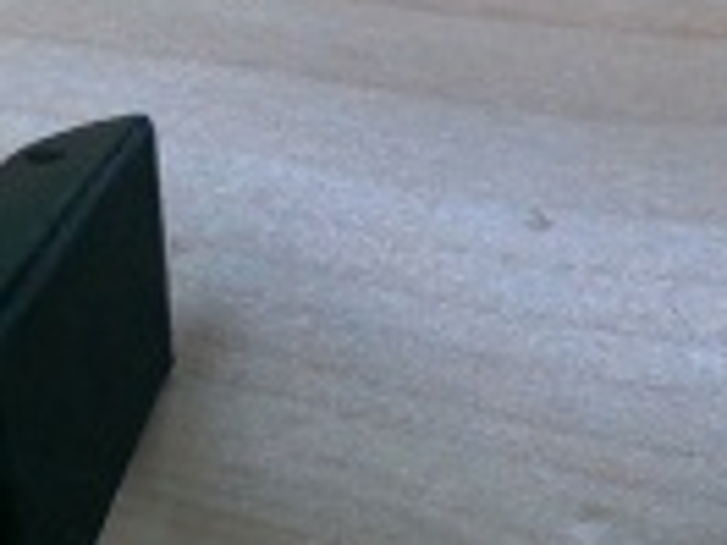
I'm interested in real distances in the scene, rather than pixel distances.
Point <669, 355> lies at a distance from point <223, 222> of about 42 millimetres.
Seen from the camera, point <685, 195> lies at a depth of 110 millimetres.
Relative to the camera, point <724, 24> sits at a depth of 116 millimetres.
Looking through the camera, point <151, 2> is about 122 millimetres away.
